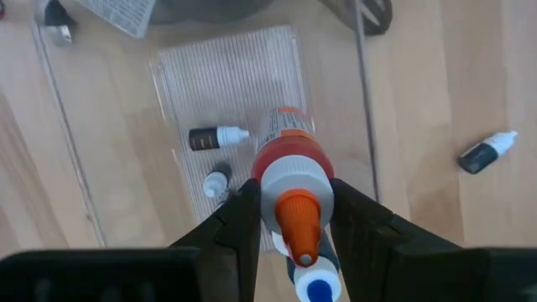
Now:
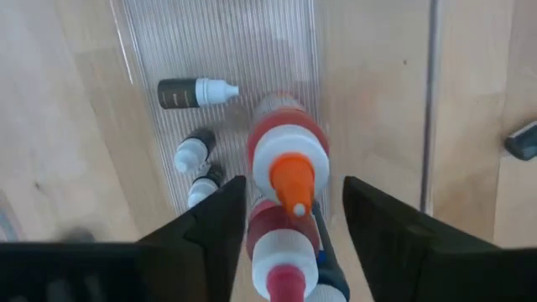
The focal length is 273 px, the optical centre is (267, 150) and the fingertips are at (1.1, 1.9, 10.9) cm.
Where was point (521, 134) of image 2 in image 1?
[467, 154]
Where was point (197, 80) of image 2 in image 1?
[218, 127]
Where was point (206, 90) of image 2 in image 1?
[225, 134]
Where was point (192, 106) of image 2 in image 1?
[214, 148]
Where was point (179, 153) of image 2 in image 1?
[207, 183]
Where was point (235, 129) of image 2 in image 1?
[247, 163]
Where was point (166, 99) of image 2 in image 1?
[195, 143]
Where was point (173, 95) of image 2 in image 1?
[200, 140]
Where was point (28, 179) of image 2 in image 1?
[82, 212]
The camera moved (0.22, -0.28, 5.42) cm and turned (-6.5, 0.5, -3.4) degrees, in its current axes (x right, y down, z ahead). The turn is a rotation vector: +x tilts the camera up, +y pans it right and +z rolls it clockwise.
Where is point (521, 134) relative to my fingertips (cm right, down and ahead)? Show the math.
In image 1: (467, 154)
Lens distortion: small
With the camera's turn undone = (467, 154) rotated by (6.5, -0.5, 3.4) degrees = (464, 135)
Disparity in x = 464 - 521 = -57 px
Pixels from centre = 464 - 267 = 197 px
Depth = (focal length * move right - pixels from centre * move ahead) / disparity = (273 * 0.22 - 197 * 5.42) / (-57) = (60.06 - 1067.74) / (-57) = -1007.68 / (-57) = 17.7 cm
Right of the camera ≈ 16.7 cm
Down from the camera ≈ -1.0 cm
Offset = (right, down, depth) - fingertips = (16.7, -1.0, 17.7) - (1.1, 1.9, 10.9) = (15.6, -2.9, 6.8) cm
Between the fingers? no
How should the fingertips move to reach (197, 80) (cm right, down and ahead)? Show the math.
In image 1: (218, 127)
Lens distortion: small
With the camera's turn undone = (218, 127) rotated by (6.5, -0.5, 3.4) degrees = (217, 92)
Disparity in x = 217 - 197 = 20 px
Pixels from centre = 217 - 267 = -50 px
Depth = (focal length * move right - pixels from centre * move ahead) / disparity = (273 * 0.22 - (-50) * 5.42) / 20 = (60.06 - (-271)) / 20 = 331.06 / 20 = 16.6 cm
Right of the camera = (x - centre x) * depth / focal length = (197 - 267) * 16.6 / 273 = -4.3 cm
Down from the camera = (y - centre y) * depth / focal length = (80 - 150) * 16.6 / 273 = -4.3 cm
Offset = (right, down, depth) - fingertips = (-4.3, -4.3, 16.6) - (1.1, 1.9, 10.9) = (-5.4, -6.2, 5.7) cm
Between the fingers? no
